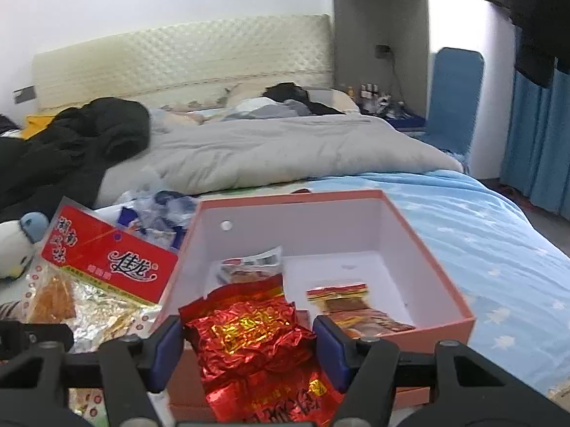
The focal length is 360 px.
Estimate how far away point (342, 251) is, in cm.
61.0
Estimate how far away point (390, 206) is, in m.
0.518
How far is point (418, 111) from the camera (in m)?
1.796
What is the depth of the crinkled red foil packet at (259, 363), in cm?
12.6
